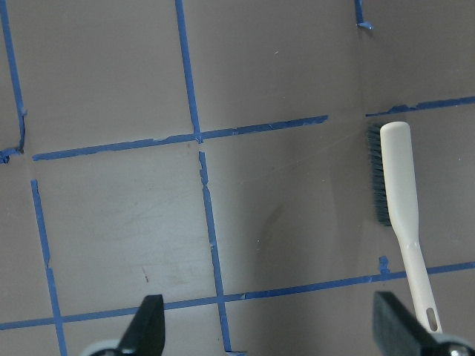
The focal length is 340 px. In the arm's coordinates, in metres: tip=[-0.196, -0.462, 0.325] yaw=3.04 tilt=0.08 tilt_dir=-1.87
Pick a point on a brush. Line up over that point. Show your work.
Brush: at (390, 139)
Where the gripper would land: (246, 211)
Offset right in the image ~ 0.181 m
Offset up in the image ~ 0.097 m
Image right, in the arm's axes = (cos(yaw), sin(yaw)) = (cos(3.04), sin(3.04)) = (-0.995, 0.101)
Image up, in the arm's axes = (-sin(yaw), cos(yaw)) = (-0.101, -0.995)
Move = offset right * image right + offset up * image up = 0.181 * (-0.995, 0.101) + 0.097 * (-0.101, -0.995) = (-0.190, -0.078) m
Goal = tip + move = (-0.196, -0.462) + (-0.190, -0.078) = (-0.386, -0.540) m
Distance to move = sqrt((-0.190)**2 + (-0.078)**2) = 0.205 m
Lined up already (within 0.02 m)? 0.205 >= 0.02, so no
